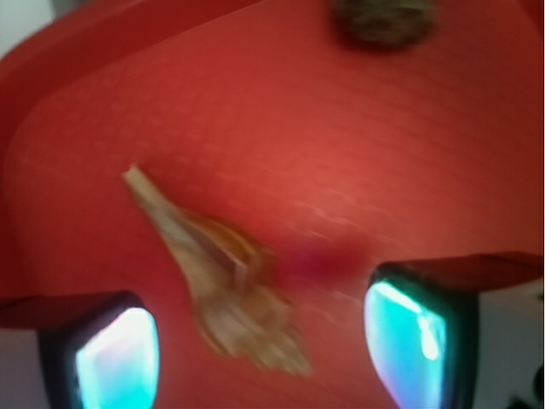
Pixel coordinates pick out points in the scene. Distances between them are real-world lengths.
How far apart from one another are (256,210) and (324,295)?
0.124 feet

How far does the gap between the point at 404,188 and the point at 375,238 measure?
0.067 ft

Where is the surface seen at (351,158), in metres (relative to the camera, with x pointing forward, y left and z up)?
(0.100, -0.033, 0.018)

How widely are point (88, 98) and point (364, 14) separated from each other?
0.104m

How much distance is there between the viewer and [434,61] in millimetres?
103

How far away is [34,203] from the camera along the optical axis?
0.331ft

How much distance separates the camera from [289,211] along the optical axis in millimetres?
99

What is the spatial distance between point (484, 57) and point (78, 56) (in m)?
0.159

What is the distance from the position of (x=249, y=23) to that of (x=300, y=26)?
0.064 ft

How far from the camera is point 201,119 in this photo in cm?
10.2

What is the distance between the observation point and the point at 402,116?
10.1 cm

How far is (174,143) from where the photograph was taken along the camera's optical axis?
0.102 meters

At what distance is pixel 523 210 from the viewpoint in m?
0.098

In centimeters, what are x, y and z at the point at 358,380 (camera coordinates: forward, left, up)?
(9.3, -3.4, -5.9)

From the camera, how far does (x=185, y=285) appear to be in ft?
0.325

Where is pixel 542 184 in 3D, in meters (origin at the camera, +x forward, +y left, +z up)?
(0.099, -0.112, 0.010)

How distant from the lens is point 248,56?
0.104 metres
